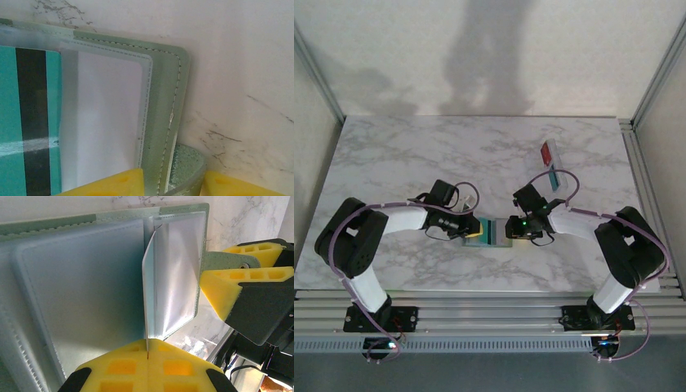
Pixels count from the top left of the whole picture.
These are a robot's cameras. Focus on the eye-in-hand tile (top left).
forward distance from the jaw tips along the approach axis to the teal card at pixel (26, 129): 24 mm
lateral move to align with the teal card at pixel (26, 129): 78 mm left
